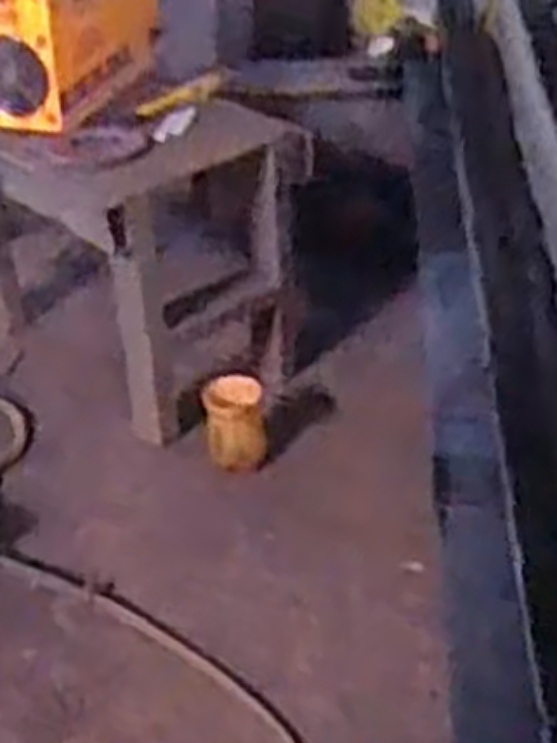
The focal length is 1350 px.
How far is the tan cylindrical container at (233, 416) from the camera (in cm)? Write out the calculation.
Edges: (229, 374), (241, 472)
True size ~ 9.9 cm
Apparent size = sqrt((241 - 229)**2 + (472 - 374)**2) = 99 px
Depth = focal length * true size / apparent size = 1350 * 9.9 / 99 = 135.0 cm
